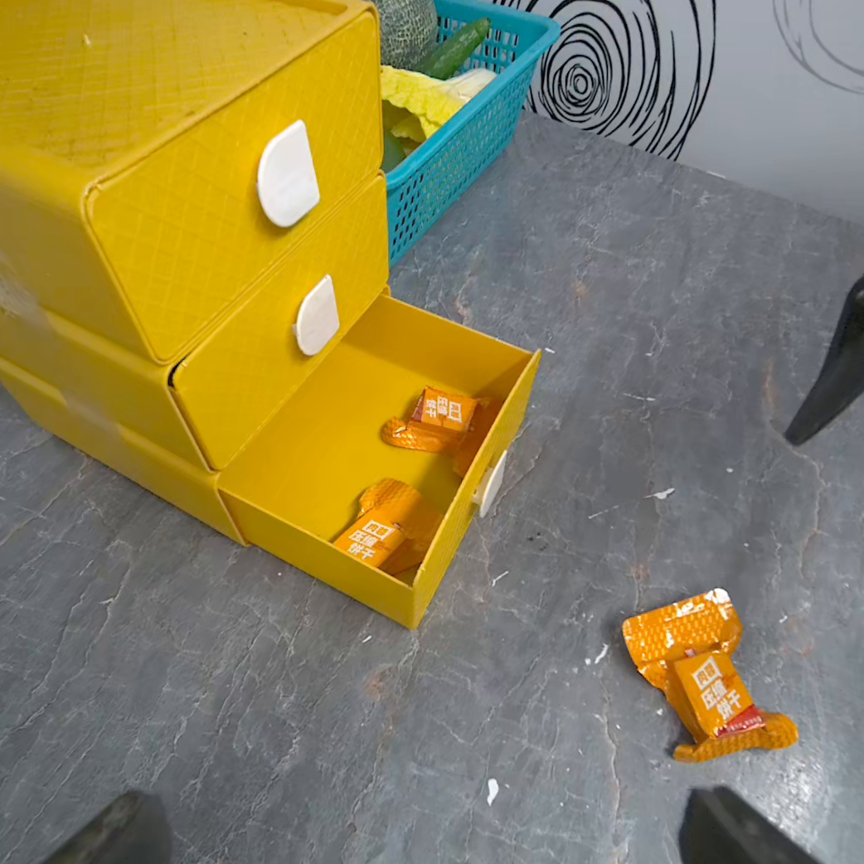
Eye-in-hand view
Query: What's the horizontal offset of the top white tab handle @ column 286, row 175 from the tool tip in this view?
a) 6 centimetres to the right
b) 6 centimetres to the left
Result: b
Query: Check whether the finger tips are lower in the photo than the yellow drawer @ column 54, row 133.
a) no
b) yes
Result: b
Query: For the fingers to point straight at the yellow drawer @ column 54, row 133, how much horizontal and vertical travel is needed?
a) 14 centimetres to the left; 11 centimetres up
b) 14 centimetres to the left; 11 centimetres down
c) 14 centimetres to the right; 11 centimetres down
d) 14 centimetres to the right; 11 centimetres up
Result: a
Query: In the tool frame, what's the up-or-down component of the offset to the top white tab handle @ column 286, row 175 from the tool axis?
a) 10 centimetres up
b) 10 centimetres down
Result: a
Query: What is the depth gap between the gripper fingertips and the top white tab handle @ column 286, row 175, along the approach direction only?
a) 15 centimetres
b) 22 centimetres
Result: b
